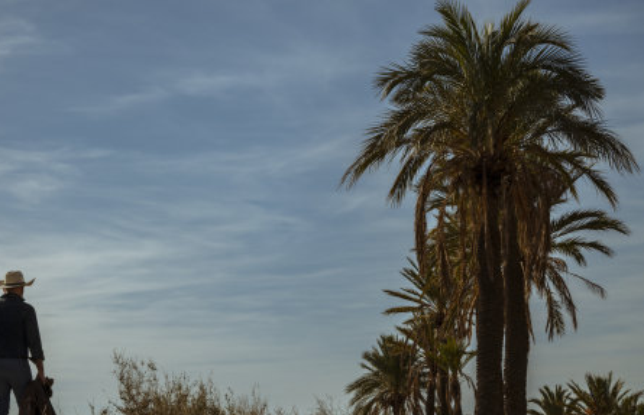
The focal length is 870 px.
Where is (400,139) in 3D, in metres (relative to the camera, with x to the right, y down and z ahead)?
(1.96, -1.71, 22.20)

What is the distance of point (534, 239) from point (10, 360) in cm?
1400

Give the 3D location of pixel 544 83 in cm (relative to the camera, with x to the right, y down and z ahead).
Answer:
(542, -303, 2170)

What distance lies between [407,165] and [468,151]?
1543 millimetres

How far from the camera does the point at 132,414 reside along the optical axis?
14991 mm

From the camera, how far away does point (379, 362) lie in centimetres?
4377

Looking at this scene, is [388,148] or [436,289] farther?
[436,289]

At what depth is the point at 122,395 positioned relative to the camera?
15.2 meters

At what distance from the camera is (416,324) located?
1409 inches

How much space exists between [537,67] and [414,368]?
19650mm

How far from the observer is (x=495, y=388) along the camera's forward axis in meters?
21.2

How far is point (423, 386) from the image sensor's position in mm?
41099

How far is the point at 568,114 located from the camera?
77.9 ft

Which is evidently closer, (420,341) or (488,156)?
(488,156)

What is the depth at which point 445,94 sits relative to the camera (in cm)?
2225

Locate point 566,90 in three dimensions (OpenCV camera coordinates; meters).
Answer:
(6.03, -2.89, 22.04)

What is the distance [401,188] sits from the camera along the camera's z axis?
22.8 m

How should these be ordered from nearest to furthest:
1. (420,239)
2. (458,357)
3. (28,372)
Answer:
1. (28,372)
2. (420,239)
3. (458,357)

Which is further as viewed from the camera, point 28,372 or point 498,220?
point 498,220

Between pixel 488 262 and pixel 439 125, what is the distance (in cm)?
353

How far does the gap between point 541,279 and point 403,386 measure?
20.5m

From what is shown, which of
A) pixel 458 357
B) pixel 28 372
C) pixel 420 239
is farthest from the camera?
pixel 458 357

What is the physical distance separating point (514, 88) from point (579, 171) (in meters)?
3.82
